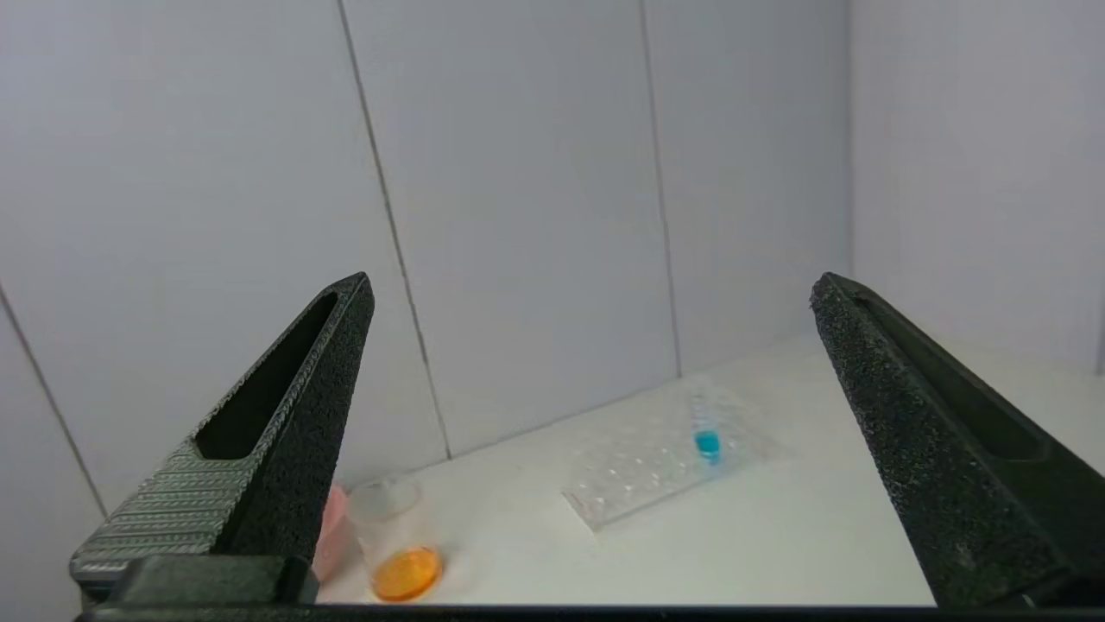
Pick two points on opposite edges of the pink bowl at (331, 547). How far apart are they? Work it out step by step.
True size ≈ 9.3 cm
Edge pixels: (324, 580), (343, 493)
Apparent size = sqrt((343 - 324)^2 + (580 - 493)^2) = 89 px
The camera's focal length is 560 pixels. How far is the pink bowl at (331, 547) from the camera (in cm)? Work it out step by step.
Distance from the camera = focal length * true size / apparent size = 560 * 9.3 / 89 = 58.5 cm
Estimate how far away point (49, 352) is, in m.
0.592
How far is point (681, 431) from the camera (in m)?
0.757
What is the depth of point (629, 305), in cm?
86.3
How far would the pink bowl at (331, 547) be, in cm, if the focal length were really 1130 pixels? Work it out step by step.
Distance from the camera = focal length * true size / apparent size = 1130 * 9.3 / 89 = 118.1 cm
